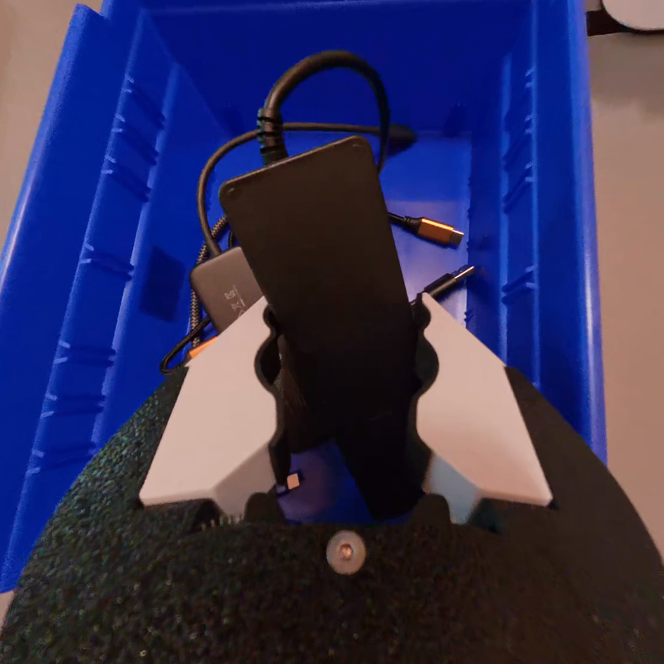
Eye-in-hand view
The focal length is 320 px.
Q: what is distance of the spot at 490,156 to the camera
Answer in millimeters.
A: 179 millimeters.
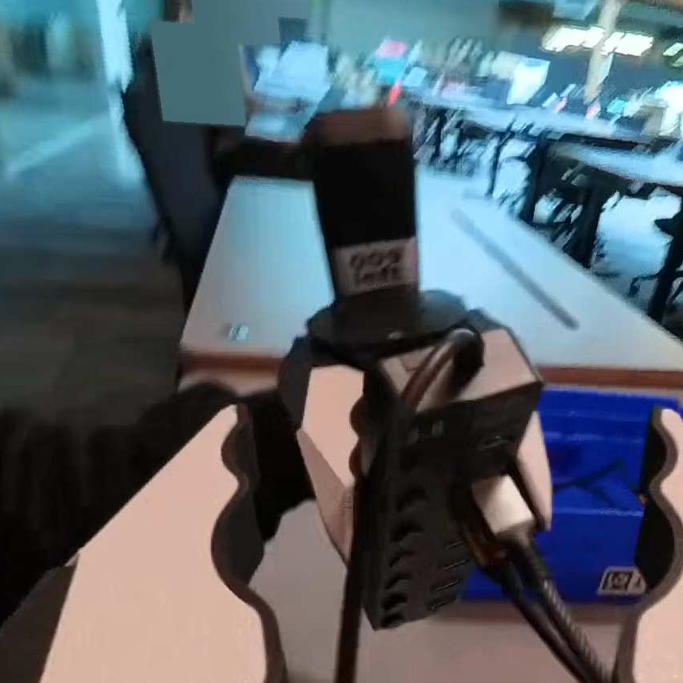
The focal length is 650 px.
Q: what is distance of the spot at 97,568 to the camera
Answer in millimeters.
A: 90 millimeters.
